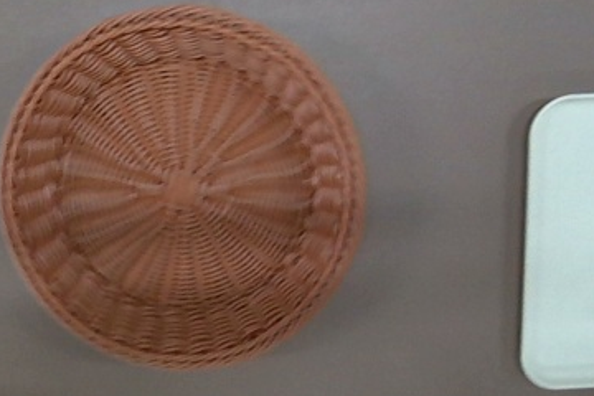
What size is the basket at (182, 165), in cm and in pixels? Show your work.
Actual size ≈ 28.8 cm
Edge pixels: (0, 187), (363, 187)
Size in pixels = 363 − 0 = 363 px
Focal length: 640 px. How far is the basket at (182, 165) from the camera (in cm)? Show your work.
Distance = focal length × actual size ÷ size in pixels = 640 × 28.8 ÷ 363 = 50.8 cm
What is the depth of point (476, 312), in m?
0.582
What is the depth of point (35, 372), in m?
0.602
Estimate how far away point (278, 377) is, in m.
0.597
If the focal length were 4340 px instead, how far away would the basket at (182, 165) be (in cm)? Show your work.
Distance = focal length × actual size ÷ size in pixels = 4340 × 28.8 ÷ 363 = 344.3 cm
